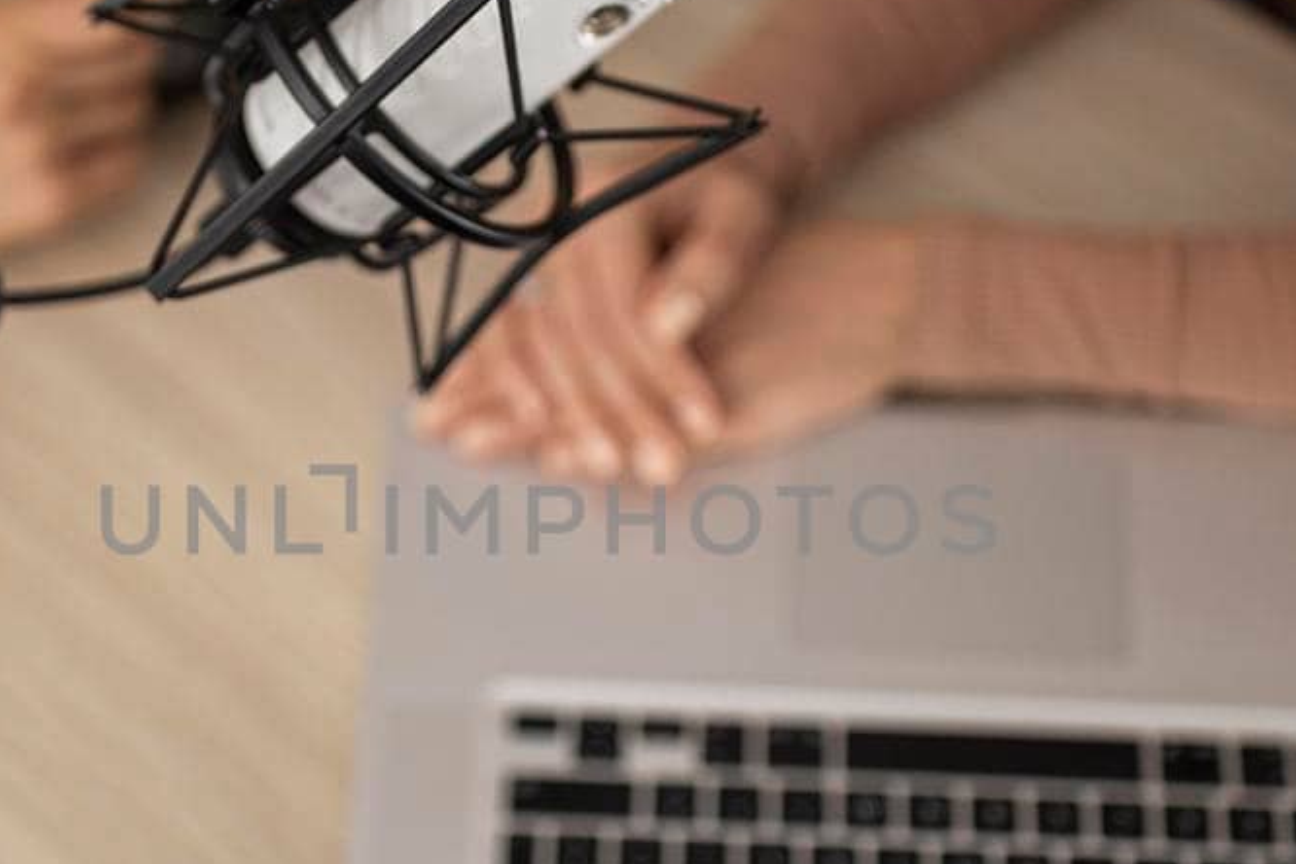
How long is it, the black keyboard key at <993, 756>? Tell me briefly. A ruler laid along the black keyboard key at <993, 756> would read about 86 mm.
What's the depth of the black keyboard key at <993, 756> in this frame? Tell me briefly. The black keyboard key at <993, 756> sits 842 mm from the camera.
